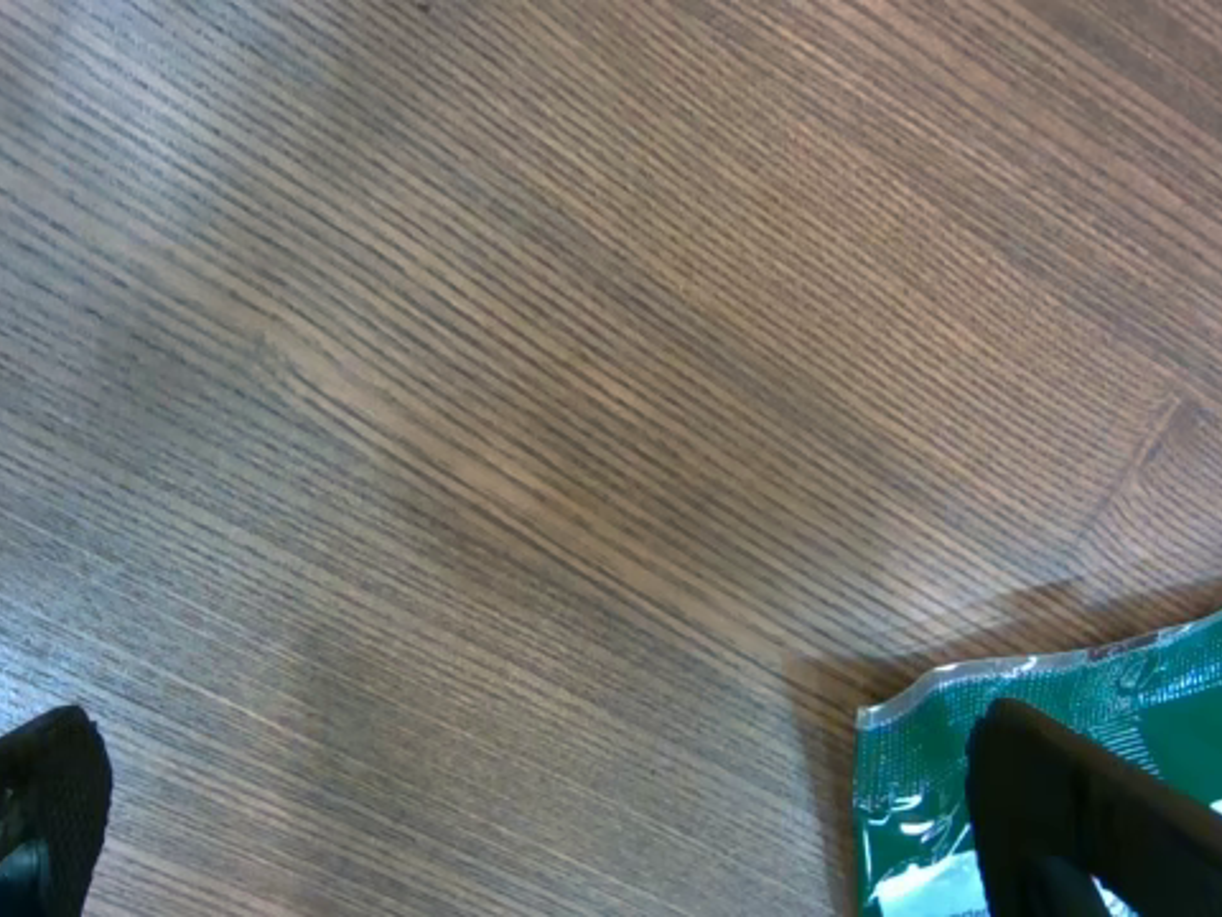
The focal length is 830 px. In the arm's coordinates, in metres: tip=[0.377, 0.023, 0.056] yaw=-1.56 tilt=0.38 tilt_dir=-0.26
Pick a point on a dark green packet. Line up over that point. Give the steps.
Dark green packet: pixel (1213, 699)
Going straight down, the gripper lands at: (497, 597)
Error right in the picture ≈ 0.152 m
Error up in the picture ≈ -0.022 m
Picture right, in the arm's axes = (cos(yaw), sin(yaw)) = (cos(-1.56), sin(-1.56)) = (0.011, -1.000)
Picture up, in the arm's axes = (-sin(yaw), cos(yaw)) = (1.000, 0.011)
Move = error right × picture right + error up × picture up = 0.152 × (0.011, -1.000) + (-0.022) × (1.000, 0.011) = (-0.020, -0.152) m
New position = tip + move = (0.377, 0.023) + (-0.020, -0.152) = (0.357, -0.129) m
Distance to move = √((-0.020)² + (-0.152)²) = 0.153 m
Already lined up (within 0.02 m)? 0.153 ≥ 0.02, so no
